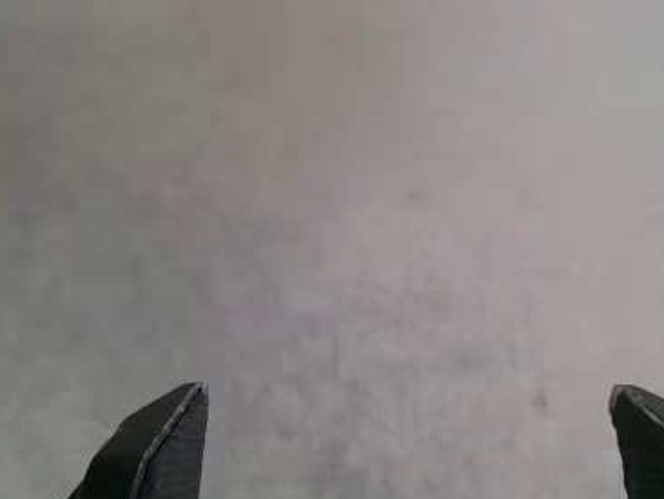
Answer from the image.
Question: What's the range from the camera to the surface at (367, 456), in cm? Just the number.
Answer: 18.0

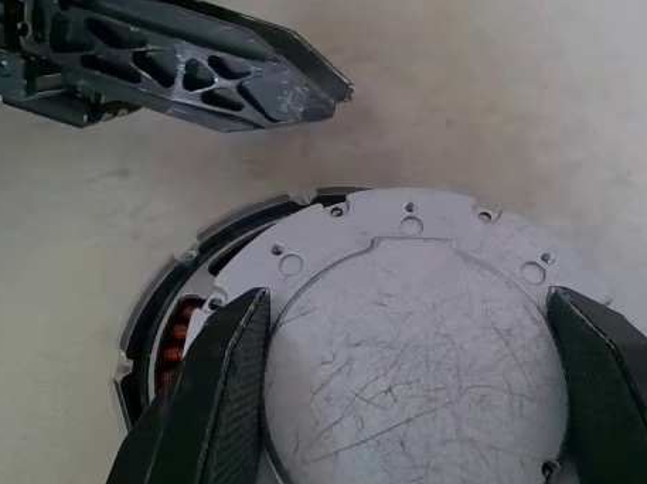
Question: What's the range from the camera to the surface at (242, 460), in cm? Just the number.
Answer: 8.2

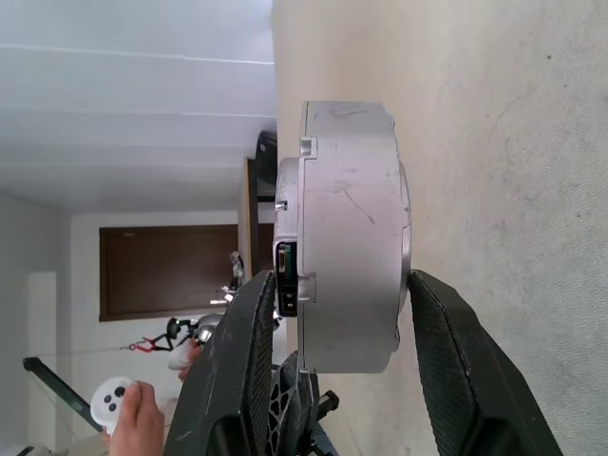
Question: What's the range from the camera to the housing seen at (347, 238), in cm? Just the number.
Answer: 9.1

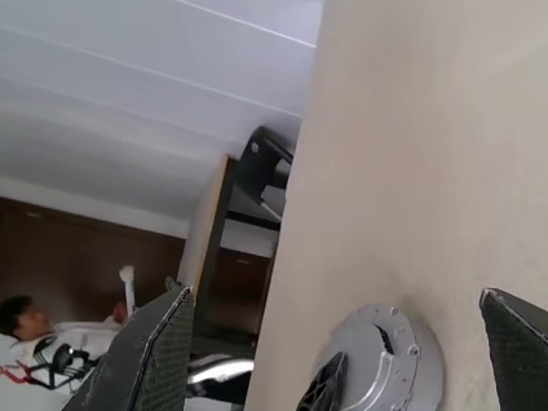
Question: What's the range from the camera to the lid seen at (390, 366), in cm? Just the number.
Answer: 29.3

